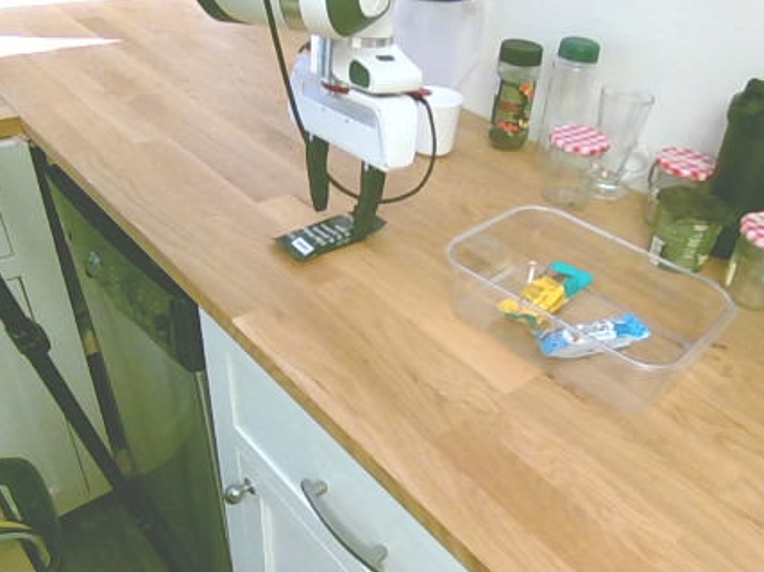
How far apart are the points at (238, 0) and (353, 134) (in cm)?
17.9
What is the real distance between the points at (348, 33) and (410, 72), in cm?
9.7
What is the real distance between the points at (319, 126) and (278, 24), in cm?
16.7
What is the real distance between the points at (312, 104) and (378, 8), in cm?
18.1
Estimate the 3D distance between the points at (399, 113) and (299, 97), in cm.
16.8
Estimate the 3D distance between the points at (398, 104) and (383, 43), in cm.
6.8
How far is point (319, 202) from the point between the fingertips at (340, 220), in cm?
4.1
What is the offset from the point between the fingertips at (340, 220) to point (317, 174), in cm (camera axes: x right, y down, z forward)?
-2.7, -5.6, -0.6
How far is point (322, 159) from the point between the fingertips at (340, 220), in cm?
7.5
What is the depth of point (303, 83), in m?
0.808
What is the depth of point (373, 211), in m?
0.808
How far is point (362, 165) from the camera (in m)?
0.773
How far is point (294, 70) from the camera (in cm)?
81.1
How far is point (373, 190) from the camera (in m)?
0.786
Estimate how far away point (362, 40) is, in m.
0.706
